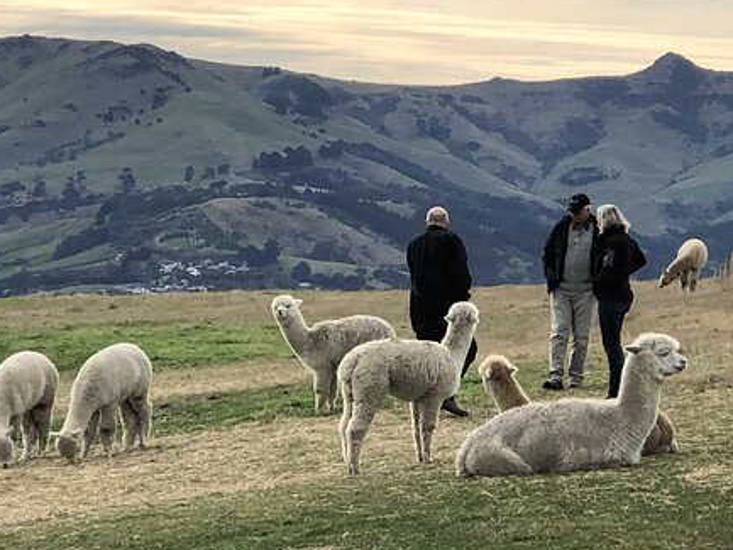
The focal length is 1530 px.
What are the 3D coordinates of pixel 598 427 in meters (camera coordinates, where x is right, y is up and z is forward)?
(2.03, -1.33, 13.39)

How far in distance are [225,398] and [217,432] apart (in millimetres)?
3930

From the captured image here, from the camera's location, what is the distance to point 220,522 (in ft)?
41.2

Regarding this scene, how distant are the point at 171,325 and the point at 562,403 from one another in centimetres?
2392

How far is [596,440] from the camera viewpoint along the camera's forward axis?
43.7 feet

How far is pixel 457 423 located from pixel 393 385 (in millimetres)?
3279

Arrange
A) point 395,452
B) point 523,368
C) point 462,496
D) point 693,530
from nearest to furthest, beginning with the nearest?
point 693,530 → point 462,496 → point 395,452 → point 523,368

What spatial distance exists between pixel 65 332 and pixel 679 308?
46.2 feet

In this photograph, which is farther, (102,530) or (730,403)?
(730,403)

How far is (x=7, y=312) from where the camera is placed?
40772mm

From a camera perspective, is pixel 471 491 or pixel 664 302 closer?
pixel 471 491

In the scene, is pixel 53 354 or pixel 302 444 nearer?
pixel 302 444

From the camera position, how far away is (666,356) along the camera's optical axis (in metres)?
13.8

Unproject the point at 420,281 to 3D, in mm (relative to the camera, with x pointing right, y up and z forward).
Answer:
(661, -83, 18646)

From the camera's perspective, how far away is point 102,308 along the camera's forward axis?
136 feet

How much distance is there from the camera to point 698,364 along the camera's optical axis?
21.5 m

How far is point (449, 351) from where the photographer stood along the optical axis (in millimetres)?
15227

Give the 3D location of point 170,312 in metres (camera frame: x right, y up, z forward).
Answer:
(-5.18, -0.98, 40.31)

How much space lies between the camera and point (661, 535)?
34.0ft

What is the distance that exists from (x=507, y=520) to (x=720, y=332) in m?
14.9

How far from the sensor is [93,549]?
39.2 ft

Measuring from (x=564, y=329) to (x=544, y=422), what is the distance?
6393 mm

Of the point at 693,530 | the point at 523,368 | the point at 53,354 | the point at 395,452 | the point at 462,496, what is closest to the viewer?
the point at 693,530
